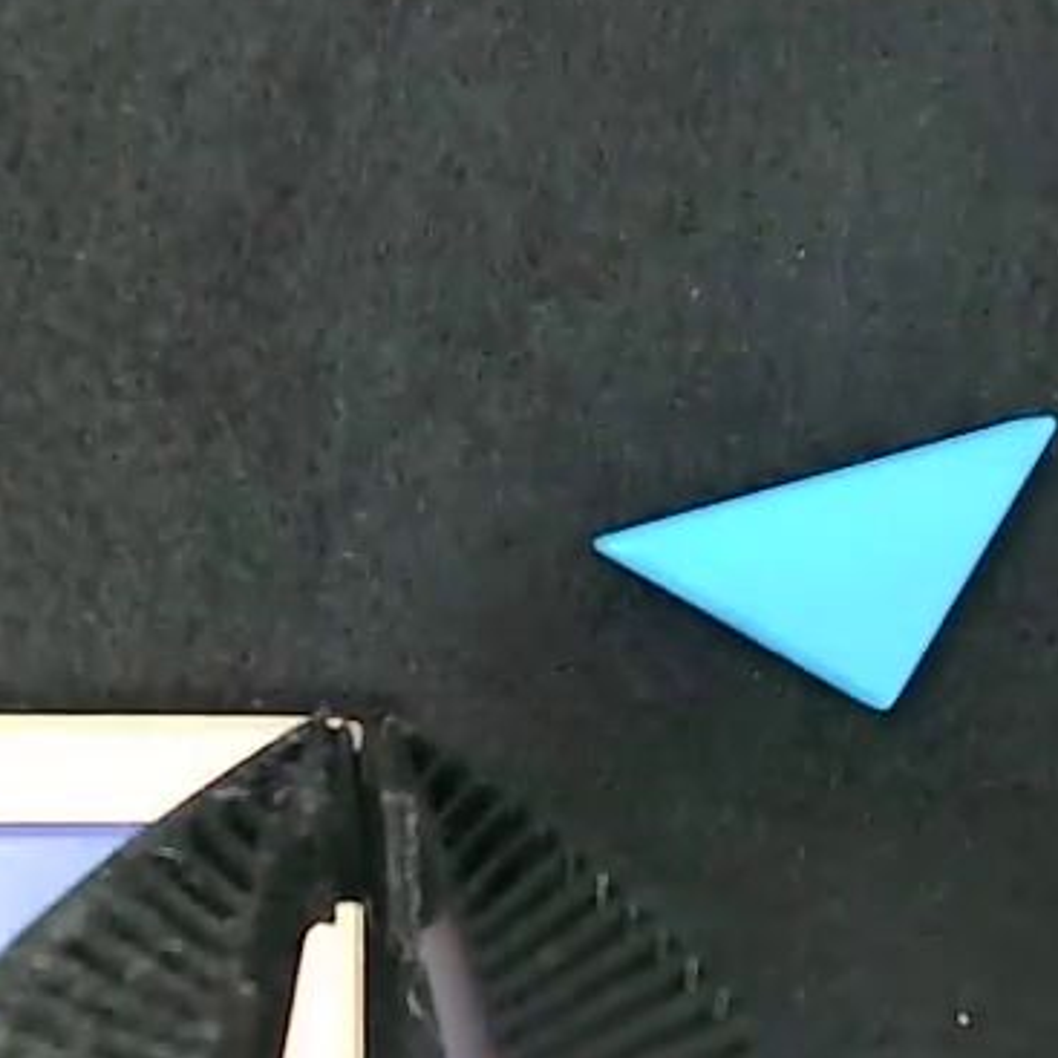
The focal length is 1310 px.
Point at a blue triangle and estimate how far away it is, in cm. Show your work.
Location: (840, 563)
Endpoints: (822, 473), (889, 709)
Size in pixels = √((889 − 822)² + (709 − 473)²) = 245 px
Actual size ≈ 2.6 cm
Depth = focal length × actual size ÷ size in pixels = 1310 × 2.6 ÷ 245 = 13.9 cm
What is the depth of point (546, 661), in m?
0.143
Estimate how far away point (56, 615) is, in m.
0.144
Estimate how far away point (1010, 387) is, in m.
0.139
